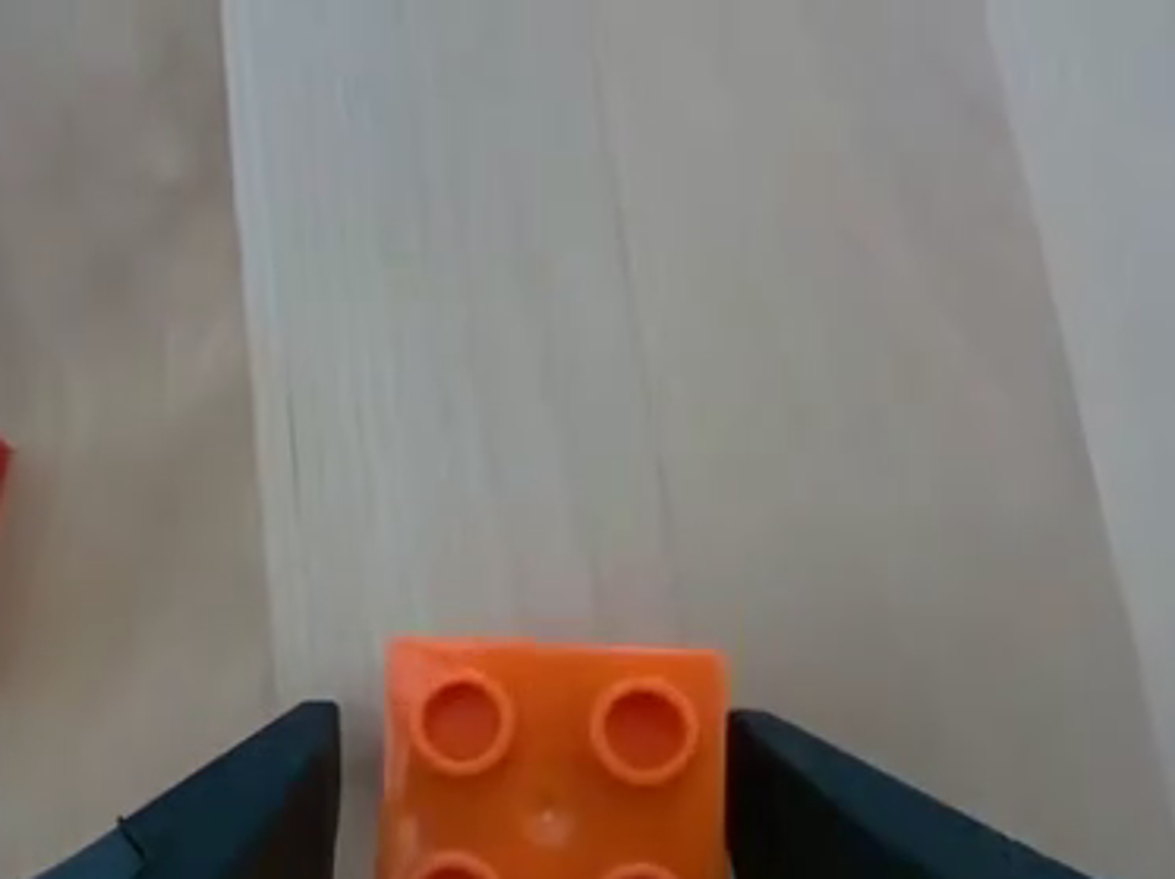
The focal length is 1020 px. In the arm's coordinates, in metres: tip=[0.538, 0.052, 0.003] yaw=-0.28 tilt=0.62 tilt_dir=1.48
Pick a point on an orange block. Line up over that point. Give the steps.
Orange block: at (549, 823)
Where the gripper would land: (539, 754)
Gap right in the image ≈ 0.002 m
Gap up in the image ≈ -0.007 m
Image right, in the arm's axes = (cos(yaw), sin(yaw)) = (cos(-0.28), sin(-0.28)) = (0.961, -0.276)
Image up, in the arm's axes = (-sin(yaw), cos(yaw)) = (0.276, 0.961)
Move = gap right × image right + gap up × image up = 0.002 × (0.961, -0.276) + (-0.007) × (0.276, 0.961) = (0.000, -0.007) m
New position = tip + move = (0.538, 0.052) + (0.000, -0.007) = (0.538, 0.045) m
Length of the move = √(0.000² + (-0.007)²) = 0.007 m
Lined up before the move (within 0.02 m)? 0.007 < 0.02, so yes
